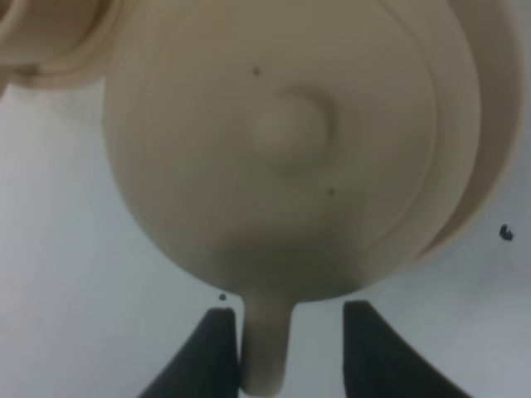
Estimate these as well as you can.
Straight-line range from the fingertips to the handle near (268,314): 1.5 centimeters.
